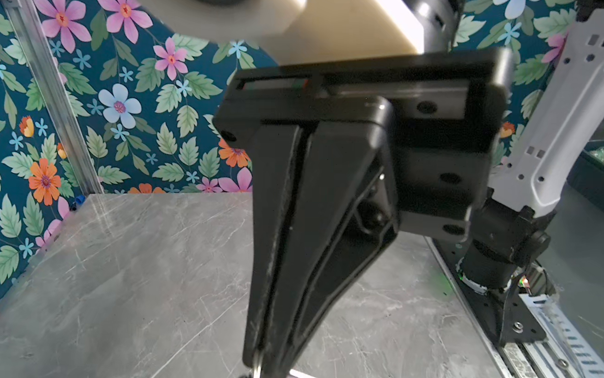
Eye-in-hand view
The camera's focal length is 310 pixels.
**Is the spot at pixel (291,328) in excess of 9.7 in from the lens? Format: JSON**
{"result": false}

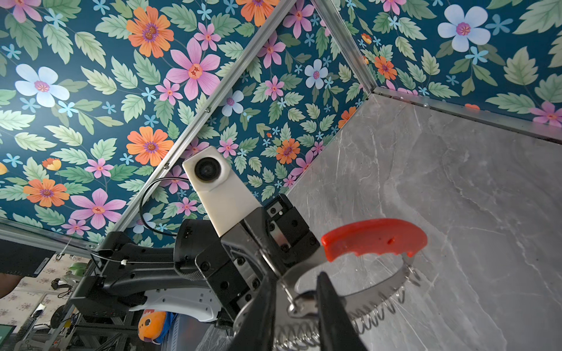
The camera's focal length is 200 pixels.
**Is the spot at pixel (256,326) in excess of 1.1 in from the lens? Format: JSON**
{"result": true}

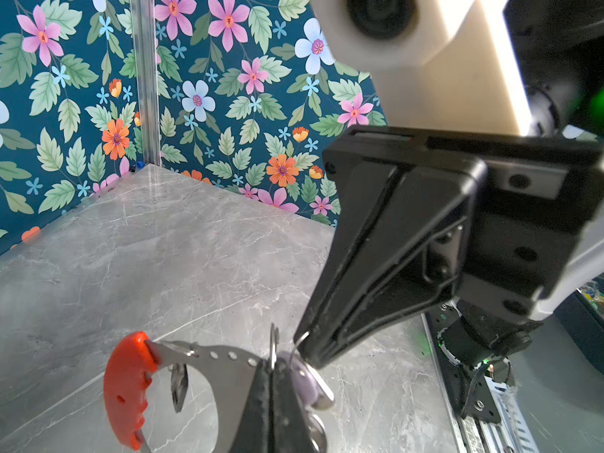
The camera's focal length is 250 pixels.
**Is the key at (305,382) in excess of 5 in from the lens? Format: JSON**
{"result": false}

